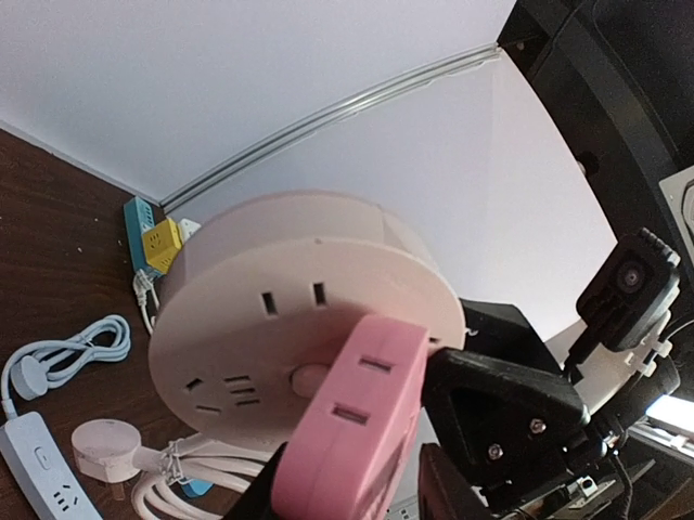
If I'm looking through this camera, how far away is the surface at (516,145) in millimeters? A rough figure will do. 804mm
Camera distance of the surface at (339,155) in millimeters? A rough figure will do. 819mm
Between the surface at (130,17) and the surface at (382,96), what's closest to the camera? The surface at (130,17)
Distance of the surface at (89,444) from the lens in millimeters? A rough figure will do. 127mm
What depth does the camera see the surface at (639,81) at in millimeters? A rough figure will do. 1564mm
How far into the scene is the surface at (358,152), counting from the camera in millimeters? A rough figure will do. 818mm
